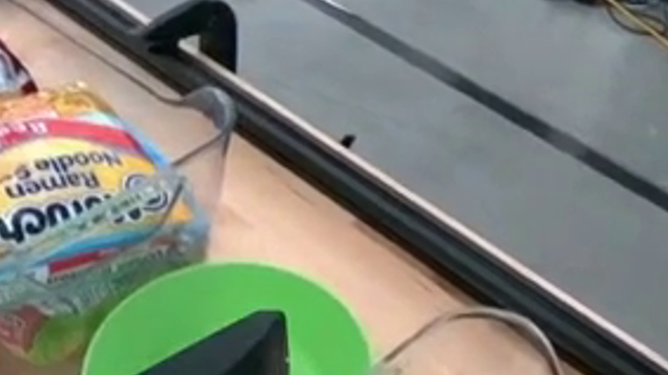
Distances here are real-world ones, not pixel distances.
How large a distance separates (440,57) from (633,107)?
629mm

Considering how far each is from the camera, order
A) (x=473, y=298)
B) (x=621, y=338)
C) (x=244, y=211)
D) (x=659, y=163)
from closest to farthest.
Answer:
1. (x=621, y=338)
2. (x=473, y=298)
3. (x=244, y=211)
4. (x=659, y=163)

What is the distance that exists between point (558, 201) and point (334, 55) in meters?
0.835

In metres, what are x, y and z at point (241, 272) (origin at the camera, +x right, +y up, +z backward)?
(-0.042, -0.041, -0.379)

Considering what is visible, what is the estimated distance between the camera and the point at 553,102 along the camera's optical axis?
2.269m

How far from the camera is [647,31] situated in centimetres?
270.2

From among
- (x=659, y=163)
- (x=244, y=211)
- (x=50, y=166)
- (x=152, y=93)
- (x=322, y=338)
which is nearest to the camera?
(x=50, y=166)

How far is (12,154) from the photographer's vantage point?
1.132 ft

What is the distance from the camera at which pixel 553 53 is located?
8.198ft

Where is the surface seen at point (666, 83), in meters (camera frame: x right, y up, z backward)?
(1.114, 0.350, -2.440)

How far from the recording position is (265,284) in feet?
1.246

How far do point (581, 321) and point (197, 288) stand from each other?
205 millimetres

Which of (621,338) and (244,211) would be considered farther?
(244,211)

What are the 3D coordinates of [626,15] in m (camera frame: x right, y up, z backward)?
(1.094, 0.645, -2.751)

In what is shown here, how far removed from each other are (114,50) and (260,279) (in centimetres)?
27.6

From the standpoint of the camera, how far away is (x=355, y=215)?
0.481m

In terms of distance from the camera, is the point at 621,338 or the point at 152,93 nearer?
the point at 621,338

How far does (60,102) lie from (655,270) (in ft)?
5.426

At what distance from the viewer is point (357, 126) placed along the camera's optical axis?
2.083 meters

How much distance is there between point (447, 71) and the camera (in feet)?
7.654

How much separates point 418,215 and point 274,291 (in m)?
0.121

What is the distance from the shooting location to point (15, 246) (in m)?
0.322
